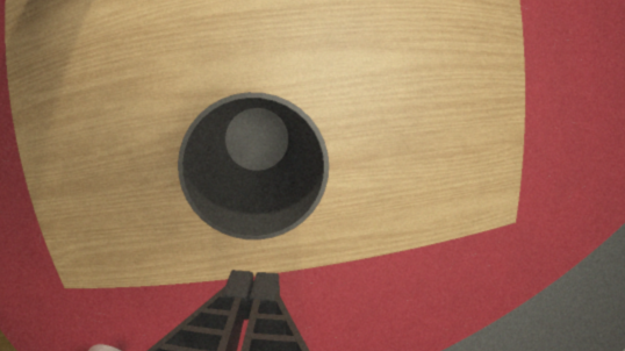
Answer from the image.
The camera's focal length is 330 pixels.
est. distance the cup at (253, 165) to the surface at (455, 14) = 9.9 inches
further back: the surface at (589, 289) or the surface at (510, 143) = The surface at (589, 289)
d(the surface at (514, 184), the surface at (589, 289)) = 102.7 inches
the cup at (253, 165) distance from lens = 11.4 inches
farther object (the surface at (455, 14) | the surface at (514, 184)) = The surface at (514, 184)
